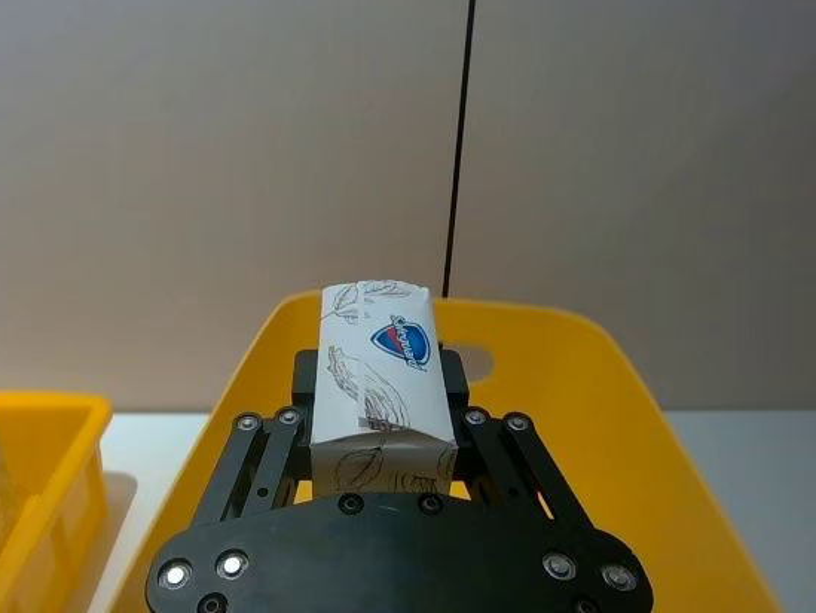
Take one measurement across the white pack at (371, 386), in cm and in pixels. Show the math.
Physical span: about 3.4 cm
Edges: (314, 389), (445, 384)
Apparent span = sqrt((445 - 314)^2 + (389 - 384)^2) = 131 px
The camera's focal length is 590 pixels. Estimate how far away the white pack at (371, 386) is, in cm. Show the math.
Depth = focal length * physical span / apparent span = 590 * 3.4 / 131 = 15.3 cm
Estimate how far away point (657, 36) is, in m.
0.357
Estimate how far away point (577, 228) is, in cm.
40.7
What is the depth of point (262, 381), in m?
0.329
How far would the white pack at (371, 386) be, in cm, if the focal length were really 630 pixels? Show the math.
Depth = focal length * physical span / apparent span = 630 * 3.4 / 131 = 16.4 cm
